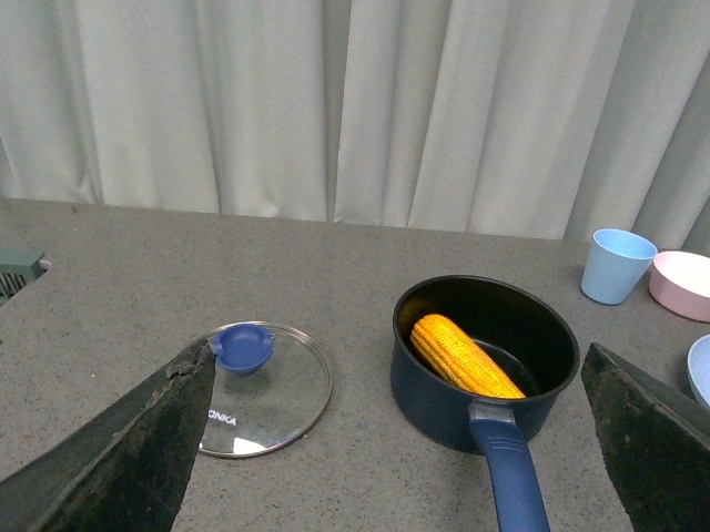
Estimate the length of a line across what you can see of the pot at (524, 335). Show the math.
Real span ≈ 13.5 cm
Edge pixels: (391, 386), (547, 414)
Span in the image = √((547 − 391)² + (414 − 386)²) = 158 px
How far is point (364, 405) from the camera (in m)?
0.430
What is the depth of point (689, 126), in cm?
65.6
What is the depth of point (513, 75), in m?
0.612
